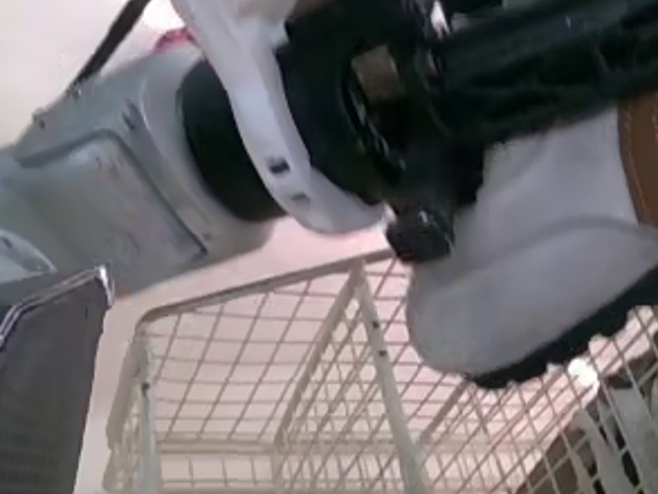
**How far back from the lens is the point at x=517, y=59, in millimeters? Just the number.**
159

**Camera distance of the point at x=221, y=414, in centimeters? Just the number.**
41.2

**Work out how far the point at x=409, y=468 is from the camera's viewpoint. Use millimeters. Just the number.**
253

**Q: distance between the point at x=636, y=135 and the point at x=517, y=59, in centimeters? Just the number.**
2.6

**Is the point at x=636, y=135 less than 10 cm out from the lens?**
No.

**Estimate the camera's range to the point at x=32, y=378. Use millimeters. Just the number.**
79

